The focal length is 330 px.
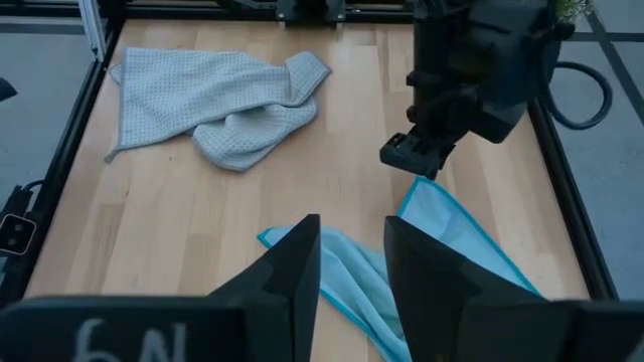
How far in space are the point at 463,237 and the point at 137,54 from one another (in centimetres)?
60.6

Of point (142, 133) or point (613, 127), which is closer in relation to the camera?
point (142, 133)

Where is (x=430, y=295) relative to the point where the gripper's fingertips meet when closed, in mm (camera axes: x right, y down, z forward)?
(13, 7, -37)

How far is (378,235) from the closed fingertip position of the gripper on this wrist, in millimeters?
350

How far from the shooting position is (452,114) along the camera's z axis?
0.33 metres

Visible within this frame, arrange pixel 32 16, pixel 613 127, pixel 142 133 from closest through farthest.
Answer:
pixel 142 133
pixel 32 16
pixel 613 127

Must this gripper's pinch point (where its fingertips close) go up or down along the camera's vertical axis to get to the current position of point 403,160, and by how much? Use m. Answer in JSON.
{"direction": "up", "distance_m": 0.041}

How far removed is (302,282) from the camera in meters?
0.07

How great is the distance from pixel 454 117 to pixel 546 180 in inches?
10.43

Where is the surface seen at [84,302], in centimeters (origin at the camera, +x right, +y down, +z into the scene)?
(-2.6, 1.3, 3.5)

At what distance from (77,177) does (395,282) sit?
54.1cm

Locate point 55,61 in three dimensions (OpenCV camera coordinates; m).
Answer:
(-0.476, -0.214, 0.573)

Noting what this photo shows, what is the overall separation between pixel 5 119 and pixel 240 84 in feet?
1.28

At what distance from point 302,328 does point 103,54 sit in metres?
0.67

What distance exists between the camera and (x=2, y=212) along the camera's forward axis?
15.86 inches

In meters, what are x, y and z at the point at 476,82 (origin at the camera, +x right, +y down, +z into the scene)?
(0.143, -0.092, 0.303)

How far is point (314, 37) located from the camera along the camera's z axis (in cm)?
60.6

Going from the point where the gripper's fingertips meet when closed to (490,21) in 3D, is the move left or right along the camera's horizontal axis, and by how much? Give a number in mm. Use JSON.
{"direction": "right", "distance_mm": 124}

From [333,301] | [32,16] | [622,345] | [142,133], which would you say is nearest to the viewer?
[622,345]

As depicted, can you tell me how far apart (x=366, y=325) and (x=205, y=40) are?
1.803ft

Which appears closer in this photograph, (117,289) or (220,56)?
(117,289)

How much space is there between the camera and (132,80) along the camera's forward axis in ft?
1.77

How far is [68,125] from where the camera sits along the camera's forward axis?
505mm

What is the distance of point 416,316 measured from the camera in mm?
82

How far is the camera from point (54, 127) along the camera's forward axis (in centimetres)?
52.3

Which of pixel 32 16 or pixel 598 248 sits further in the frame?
pixel 32 16

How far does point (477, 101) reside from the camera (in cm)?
31.3
